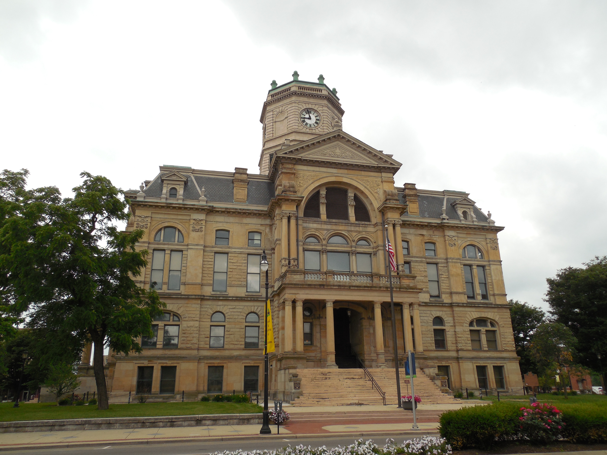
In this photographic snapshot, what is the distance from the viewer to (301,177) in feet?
124

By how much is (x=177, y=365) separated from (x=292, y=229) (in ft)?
45.7

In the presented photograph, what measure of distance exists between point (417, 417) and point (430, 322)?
1974cm

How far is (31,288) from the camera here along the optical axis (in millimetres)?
22875

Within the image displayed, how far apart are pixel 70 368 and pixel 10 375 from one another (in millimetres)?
31836

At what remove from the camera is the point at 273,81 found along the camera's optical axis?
56281 millimetres

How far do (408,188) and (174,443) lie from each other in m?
35.4

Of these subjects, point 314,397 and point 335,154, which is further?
point 335,154

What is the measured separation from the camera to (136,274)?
91.3 ft

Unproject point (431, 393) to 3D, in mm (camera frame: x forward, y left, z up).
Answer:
(28875, -8415, -10924)

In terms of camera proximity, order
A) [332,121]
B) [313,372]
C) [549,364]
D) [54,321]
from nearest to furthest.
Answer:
[54,321]
[313,372]
[549,364]
[332,121]

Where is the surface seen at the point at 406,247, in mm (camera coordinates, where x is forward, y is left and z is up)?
(42094, -9930, -1882)

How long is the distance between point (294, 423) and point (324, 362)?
14.3m

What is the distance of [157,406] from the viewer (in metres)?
25.6

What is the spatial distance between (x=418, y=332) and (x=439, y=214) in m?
15.1

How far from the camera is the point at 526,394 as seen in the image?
38844mm

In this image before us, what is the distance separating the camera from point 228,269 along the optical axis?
37.6 meters

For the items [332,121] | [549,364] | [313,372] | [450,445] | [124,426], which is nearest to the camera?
[450,445]

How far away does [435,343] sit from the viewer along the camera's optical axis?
130 feet

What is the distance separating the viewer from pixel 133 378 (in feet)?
109

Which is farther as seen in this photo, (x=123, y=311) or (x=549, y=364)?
(x=549, y=364)

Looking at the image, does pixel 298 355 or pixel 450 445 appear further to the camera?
pixel 298 355

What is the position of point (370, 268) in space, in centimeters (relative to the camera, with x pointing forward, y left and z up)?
(3806, -582, -356)
